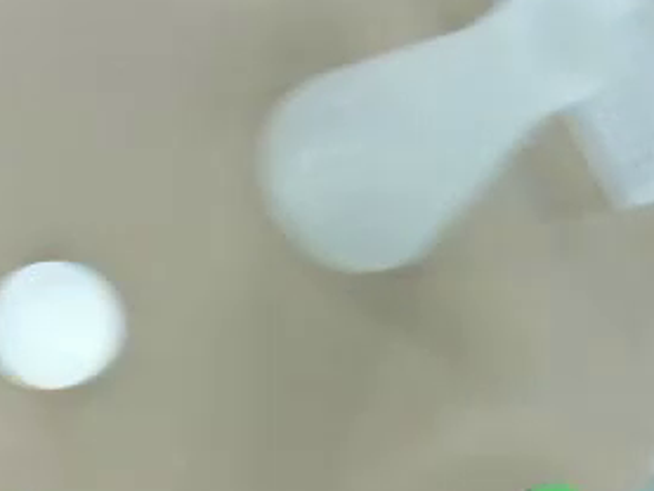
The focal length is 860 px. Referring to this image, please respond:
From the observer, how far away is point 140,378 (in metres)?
0.36

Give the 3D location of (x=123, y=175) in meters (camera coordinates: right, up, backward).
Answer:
(-0.093, 0.032, -0.383)

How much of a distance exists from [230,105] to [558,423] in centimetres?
25.5

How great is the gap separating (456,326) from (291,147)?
0.13m

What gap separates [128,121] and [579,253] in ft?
0.94

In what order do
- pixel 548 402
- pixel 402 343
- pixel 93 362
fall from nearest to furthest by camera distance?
1. pixel 93 362
2. pixel 402 343
3. pixel 548 402

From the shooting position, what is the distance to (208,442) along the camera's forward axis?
1.216 feet

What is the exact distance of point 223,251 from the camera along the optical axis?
398mm

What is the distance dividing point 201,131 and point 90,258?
0.09 metres

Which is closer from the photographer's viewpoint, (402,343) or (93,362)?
(93,362)

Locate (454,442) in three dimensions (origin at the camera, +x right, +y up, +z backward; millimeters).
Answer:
(67, -102, -434)

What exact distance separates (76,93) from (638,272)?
1.203ft

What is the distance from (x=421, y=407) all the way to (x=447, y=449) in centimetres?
2.7

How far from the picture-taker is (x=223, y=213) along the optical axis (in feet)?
1.32

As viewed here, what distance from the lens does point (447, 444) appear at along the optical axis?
0.43 meters

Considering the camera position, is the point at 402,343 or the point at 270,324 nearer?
the point at 270,324

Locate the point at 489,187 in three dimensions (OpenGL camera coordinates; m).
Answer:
(0.095, 0.034, -0.490)

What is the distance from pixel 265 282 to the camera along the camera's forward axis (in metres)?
0.41

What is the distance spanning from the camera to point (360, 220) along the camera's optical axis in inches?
16.46

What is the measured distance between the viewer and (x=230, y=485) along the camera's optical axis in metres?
0.37

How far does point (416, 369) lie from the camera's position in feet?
1.42

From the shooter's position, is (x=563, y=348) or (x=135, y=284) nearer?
(x=135, y=284)

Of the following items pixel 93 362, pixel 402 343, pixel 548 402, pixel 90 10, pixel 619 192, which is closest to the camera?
pixel 93 362
